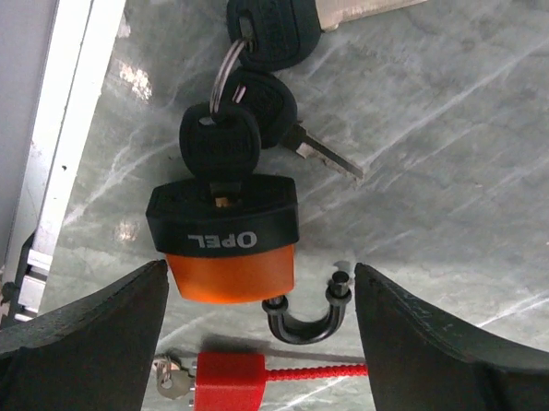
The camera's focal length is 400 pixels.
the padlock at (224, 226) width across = 4 centimetres
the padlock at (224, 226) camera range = 12 centimetres
